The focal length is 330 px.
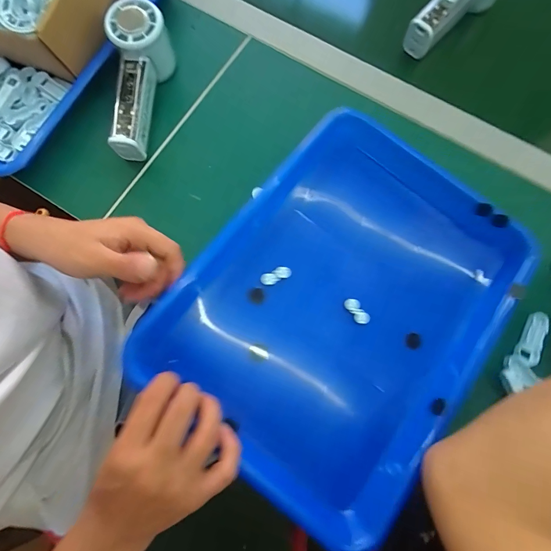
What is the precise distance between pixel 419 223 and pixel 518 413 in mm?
208

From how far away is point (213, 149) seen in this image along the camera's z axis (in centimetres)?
61.7

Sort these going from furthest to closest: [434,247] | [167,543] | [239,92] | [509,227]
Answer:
[167,543]
[239,92]
[434,247]
[509,227]

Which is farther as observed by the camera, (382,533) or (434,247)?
(434,247)

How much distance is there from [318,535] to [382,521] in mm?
51

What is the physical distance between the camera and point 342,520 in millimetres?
257

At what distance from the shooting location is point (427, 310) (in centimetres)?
38.0

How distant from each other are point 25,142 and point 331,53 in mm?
371

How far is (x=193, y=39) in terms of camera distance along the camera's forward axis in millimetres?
402

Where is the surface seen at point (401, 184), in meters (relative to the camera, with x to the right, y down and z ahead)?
(0.135, -0.097, 0.349)

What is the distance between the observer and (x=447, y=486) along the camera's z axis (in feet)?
0.70

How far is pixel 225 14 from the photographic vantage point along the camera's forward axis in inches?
17.84

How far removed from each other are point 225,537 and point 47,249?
1.17 meters

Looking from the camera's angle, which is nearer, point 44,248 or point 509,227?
point 44,248

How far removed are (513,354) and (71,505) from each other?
437 mm

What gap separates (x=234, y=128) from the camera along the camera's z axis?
565 mm

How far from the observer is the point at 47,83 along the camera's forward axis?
368 mm

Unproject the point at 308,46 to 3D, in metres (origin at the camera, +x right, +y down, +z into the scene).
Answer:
(0.042, -0.290, 0.413)

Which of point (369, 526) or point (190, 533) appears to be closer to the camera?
point (369, 526)

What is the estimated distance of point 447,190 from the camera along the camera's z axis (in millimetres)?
327

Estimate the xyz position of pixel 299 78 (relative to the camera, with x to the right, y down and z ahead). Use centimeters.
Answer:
(3.0, -25.3, 41.7)

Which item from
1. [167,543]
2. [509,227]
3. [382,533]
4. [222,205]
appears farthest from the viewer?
[167,543]

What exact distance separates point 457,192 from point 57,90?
448mm
